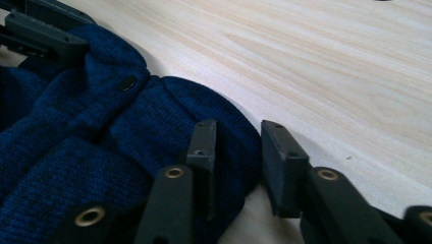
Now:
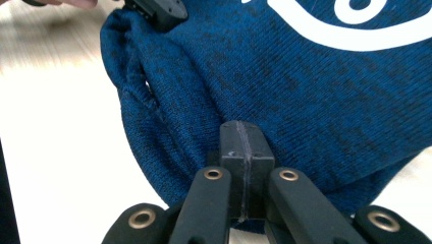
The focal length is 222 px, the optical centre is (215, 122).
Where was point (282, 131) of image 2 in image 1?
moved
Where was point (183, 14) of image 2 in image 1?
moved
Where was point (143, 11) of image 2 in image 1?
moved
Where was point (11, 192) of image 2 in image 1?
out of view
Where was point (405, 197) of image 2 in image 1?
out of view
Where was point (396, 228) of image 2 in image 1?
on the gripper
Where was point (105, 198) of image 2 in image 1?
out of view
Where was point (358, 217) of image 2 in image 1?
on the gripper
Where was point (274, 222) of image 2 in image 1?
on the gripper
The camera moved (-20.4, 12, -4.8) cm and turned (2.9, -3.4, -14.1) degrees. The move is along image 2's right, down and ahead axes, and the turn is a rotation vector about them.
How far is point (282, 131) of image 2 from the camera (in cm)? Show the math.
Match in image 1: it moved, so can't triangulate
Estimated depth ~ 9.9 cm
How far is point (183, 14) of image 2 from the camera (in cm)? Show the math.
Match in image 1: it moved, so can't triangulate
Estimated depth ~ 16.1 cm
